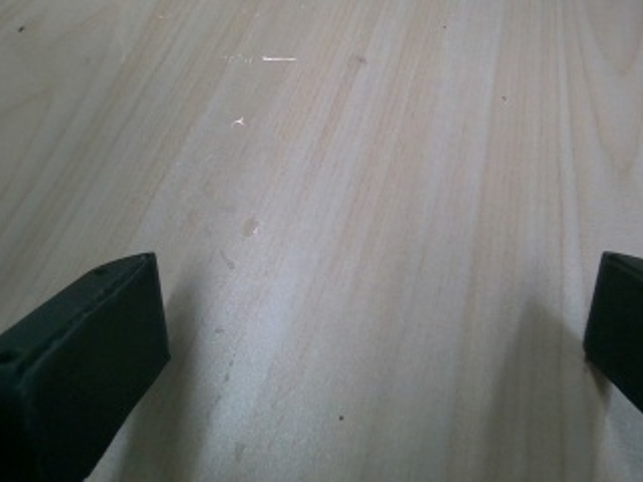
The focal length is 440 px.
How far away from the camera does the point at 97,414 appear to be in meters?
0.066

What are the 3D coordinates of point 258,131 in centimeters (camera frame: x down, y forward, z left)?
(-3.1, 12.4, 1.8)

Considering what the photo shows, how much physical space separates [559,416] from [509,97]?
0.089 meters

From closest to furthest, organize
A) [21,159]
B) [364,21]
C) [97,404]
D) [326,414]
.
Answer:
[97,404] < [326,414] < [21,159] < [364,21]

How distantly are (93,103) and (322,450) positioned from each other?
0.376 ft

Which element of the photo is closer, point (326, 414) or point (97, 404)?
point (97, 404)

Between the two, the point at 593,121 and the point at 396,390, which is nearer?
the point at 396,390

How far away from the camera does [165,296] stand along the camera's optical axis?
10.2 cm

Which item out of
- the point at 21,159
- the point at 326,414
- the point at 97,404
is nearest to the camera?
the point at 97,404

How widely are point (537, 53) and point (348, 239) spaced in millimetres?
92

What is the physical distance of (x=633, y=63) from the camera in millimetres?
135

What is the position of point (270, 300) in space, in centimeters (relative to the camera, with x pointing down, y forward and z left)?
(1.4, 10.1, 1.2)

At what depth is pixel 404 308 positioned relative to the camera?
100mm

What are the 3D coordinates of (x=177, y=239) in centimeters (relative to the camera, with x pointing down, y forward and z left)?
(0.0, 10.9, 3.5)

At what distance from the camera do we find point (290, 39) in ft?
0.463

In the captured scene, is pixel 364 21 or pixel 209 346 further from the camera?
pixel 364 21

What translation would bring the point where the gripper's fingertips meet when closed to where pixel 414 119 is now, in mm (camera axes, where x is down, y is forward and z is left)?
(-43, 12, -15)

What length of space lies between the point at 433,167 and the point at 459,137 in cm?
1.4

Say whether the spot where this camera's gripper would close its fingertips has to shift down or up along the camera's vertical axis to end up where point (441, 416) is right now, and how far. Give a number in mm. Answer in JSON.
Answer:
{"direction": "down", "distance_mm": 29}

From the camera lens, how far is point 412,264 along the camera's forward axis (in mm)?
105

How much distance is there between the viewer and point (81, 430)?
0.206ft

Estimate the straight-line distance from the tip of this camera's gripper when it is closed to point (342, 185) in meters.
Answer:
0.023

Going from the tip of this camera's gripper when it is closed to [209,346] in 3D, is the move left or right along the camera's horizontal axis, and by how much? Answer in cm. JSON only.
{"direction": "left", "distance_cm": 3.7}

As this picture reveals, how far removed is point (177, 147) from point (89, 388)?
2.93 inches

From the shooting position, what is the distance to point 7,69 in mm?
136

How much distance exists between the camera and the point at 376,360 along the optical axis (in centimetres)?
9.5

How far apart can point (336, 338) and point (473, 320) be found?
0.103ft
